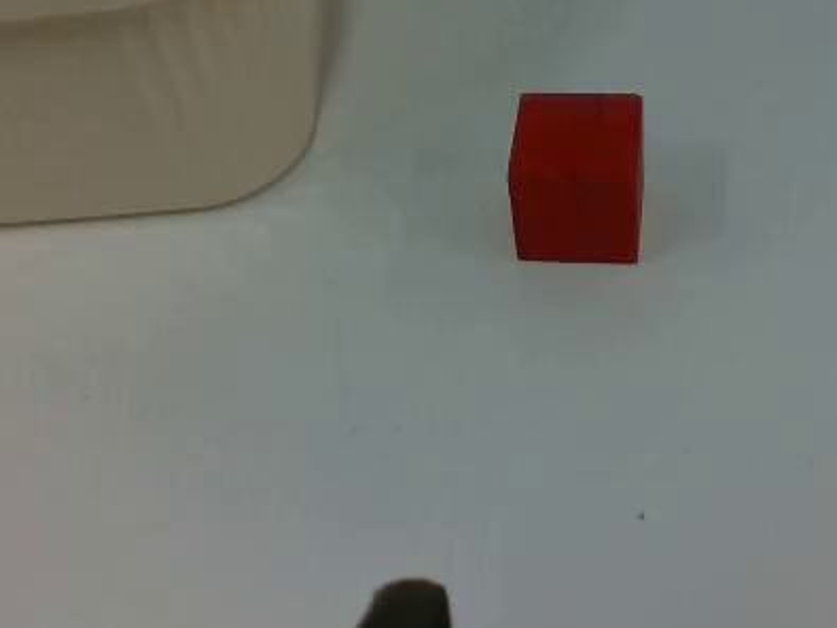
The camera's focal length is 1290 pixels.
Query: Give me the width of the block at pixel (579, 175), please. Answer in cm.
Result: I'd estimate 4.9 centimeters.
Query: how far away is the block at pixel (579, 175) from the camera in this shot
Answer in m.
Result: Looks like 0.475 meters.
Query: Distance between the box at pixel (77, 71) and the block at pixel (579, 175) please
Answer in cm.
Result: The distance is about 19.1 centimeters.
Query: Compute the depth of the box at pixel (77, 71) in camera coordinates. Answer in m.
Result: Approximately 0.484 meters.
